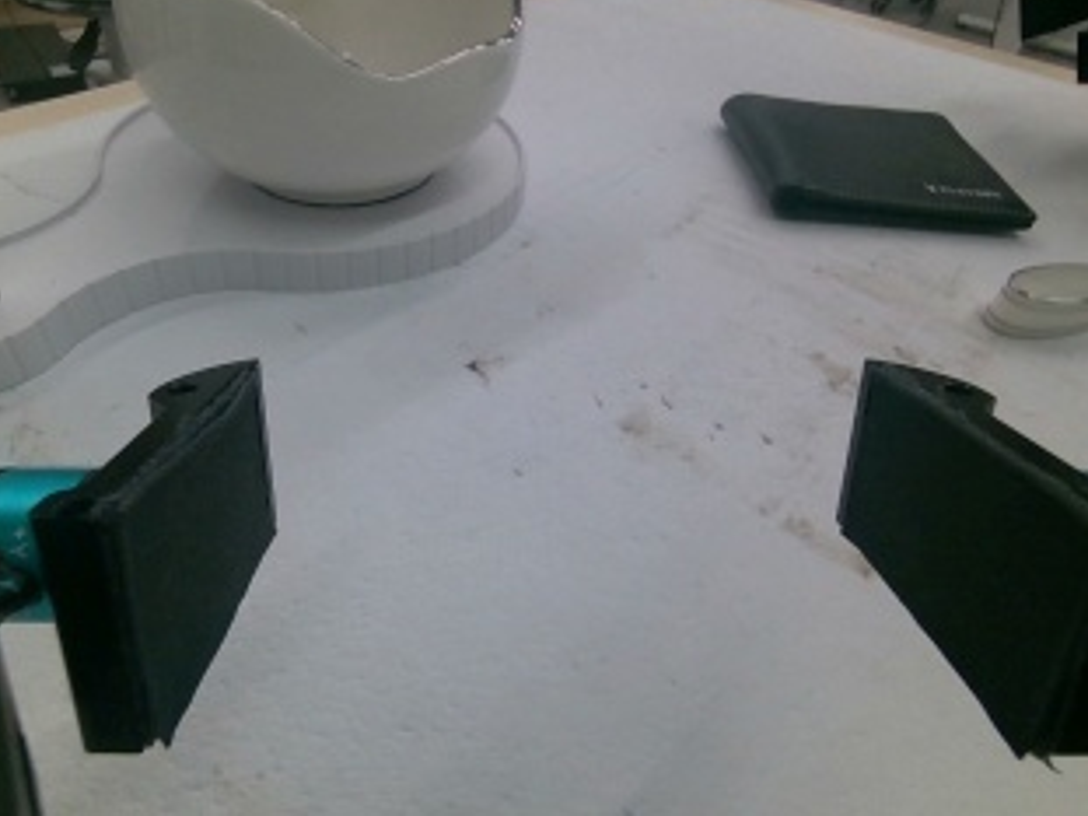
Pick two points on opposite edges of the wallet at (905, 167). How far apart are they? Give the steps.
Physical span ≈ 11.5 cm
Edges: (739, 153), (997, 175)
Span in the image = √((997 − 739)² + (175 − 153)²) = 259 px
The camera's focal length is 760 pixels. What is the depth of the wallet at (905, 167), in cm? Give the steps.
Distance = focal length × physical span / span in the image = 760 × 11.5 / 259 = 33.7 cm
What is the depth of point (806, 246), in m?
0.307
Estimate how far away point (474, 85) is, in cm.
24.3
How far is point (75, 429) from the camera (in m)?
0.203
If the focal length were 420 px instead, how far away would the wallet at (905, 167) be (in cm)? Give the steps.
Distance = focal length × physical span / span in the image = 420 × 11.5 / 259 = 18.6 cm
